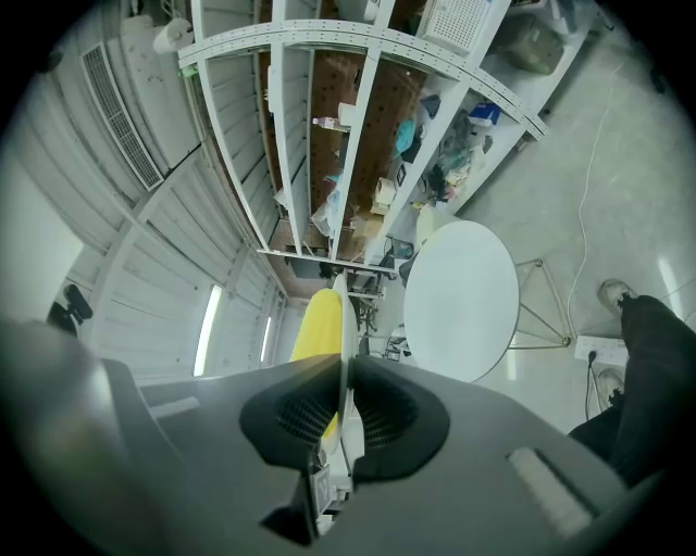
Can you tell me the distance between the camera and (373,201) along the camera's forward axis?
49.98 inches

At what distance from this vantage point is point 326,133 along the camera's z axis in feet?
3.806

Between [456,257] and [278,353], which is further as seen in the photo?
[278,353]

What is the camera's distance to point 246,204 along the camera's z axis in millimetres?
1218

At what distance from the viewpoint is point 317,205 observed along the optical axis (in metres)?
1.955

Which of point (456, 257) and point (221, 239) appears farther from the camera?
point (221, 239)

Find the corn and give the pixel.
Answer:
[313, 325]

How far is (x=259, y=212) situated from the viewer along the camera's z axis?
1.490m

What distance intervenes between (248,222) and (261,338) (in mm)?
3059

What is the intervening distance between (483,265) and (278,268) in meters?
4.056

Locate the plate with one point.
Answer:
(342,300)

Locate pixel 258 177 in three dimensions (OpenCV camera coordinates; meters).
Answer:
(-0.874, -0.931, 1.296)

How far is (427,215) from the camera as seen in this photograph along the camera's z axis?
1040 millimetres

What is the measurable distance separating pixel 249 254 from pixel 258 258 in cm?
33.3

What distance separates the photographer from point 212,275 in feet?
7.034

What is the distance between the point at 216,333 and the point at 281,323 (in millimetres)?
2683

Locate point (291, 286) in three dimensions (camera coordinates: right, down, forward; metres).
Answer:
(-1.792, 0.300, 4.819)

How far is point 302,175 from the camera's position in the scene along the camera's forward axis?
1395mm

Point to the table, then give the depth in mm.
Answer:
[456,300], 419 mm
